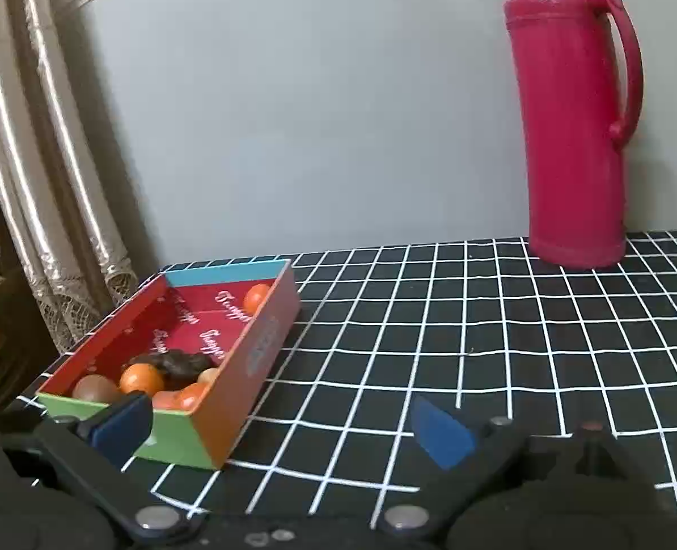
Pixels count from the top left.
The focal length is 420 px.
does the spot at pixel column 355, row 423 sit closer to the lens than the spot at pixel column 207, row 38 does
Yes or no?
=> yes
How far off is the spot at pixel column 544, row 389 from whoever took this picture? Use a full sentence.
=> The spot at pixel column 544, row 389 has a depth from the camera of 11.0 in.
Which is the more faraway one, the spot at pixel column 151, row 173 or the spot at pixel column 263, row 45? Use a full sentence.
=> Of the pair the spot at pixel column 151, row 173 and the spot at pixel column 263, row 45, the one farther out is the spot at pixel column 151, row 173.
What's farther from the viewpoint: the spot at pixel column 215, row 261 or the spot at pixel column 127, row 249? Use a full sentence.
=> Given the spot at pixel column 215, row 261 and the spot at pixel column 127, row 249, the farther one from the lens is the spot at pixel column 127, row 249.
